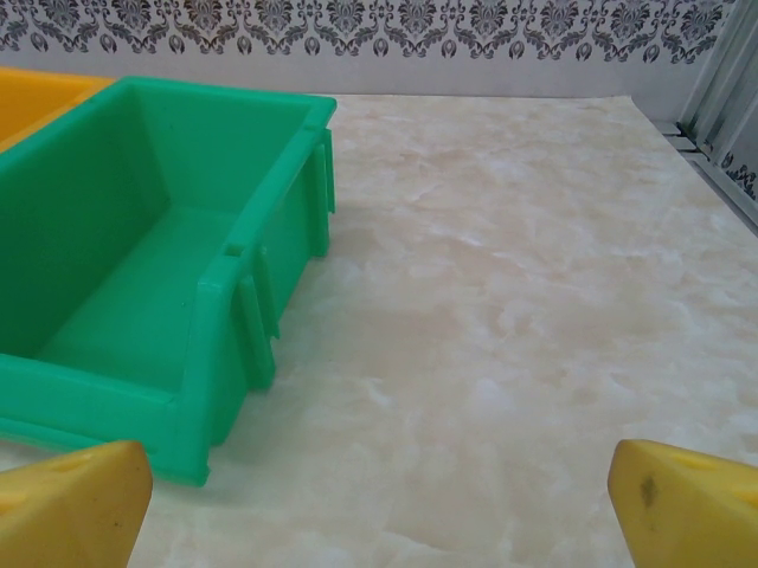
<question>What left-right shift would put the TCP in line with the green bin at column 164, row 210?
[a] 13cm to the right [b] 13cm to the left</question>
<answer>b</answer>
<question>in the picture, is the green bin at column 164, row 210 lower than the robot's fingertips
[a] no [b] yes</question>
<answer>a</answer>
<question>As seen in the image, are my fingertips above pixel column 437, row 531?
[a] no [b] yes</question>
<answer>b</answer>
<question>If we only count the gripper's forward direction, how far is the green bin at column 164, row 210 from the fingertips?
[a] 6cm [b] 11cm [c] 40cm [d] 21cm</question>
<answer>d</answer>
